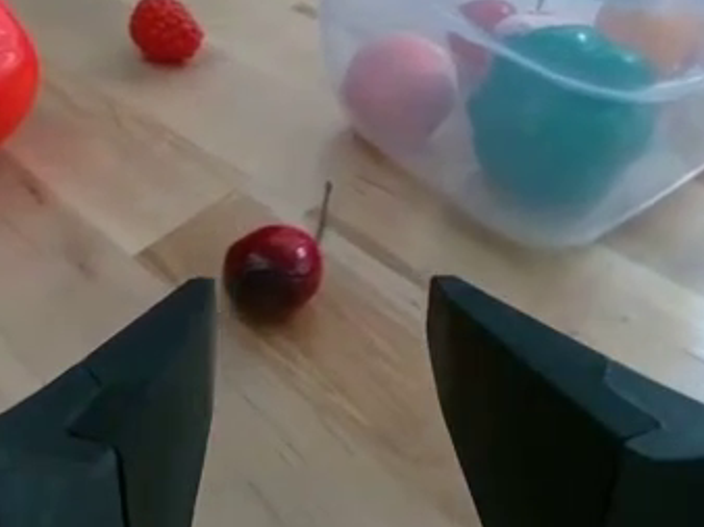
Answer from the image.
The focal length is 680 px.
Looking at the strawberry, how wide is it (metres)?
Approximately 0.03m
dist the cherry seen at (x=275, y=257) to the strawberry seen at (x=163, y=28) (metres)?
Approximately 0.12m
